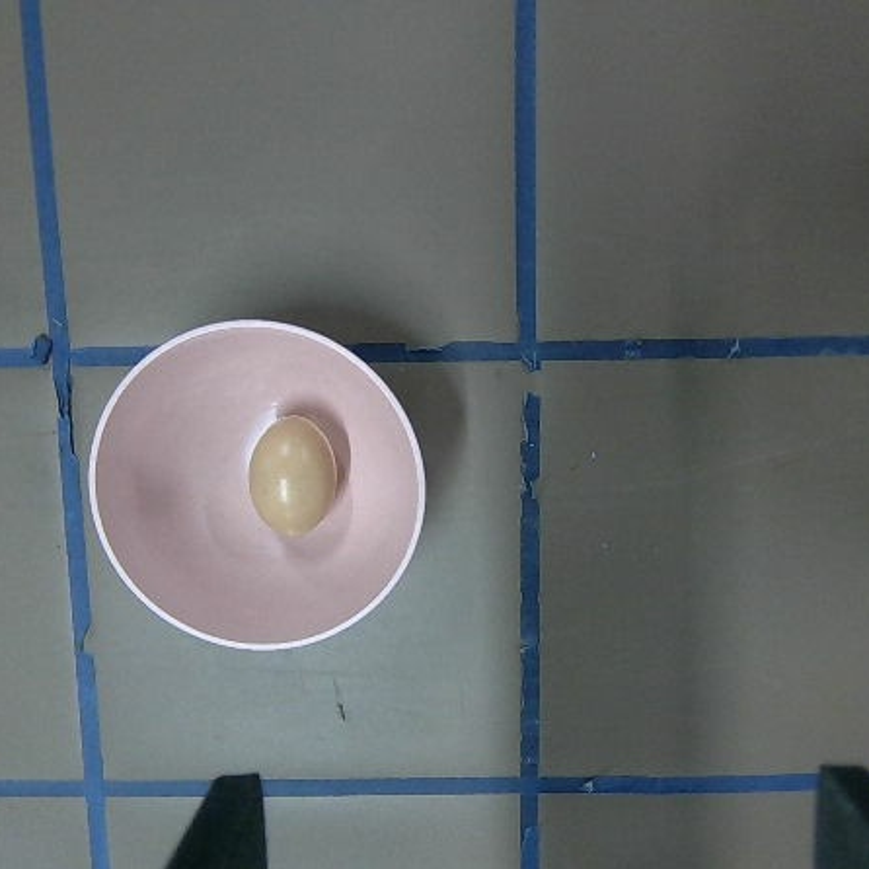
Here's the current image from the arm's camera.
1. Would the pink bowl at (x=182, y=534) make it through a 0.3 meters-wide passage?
Yes
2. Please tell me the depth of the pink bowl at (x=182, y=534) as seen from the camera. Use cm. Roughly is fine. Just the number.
45
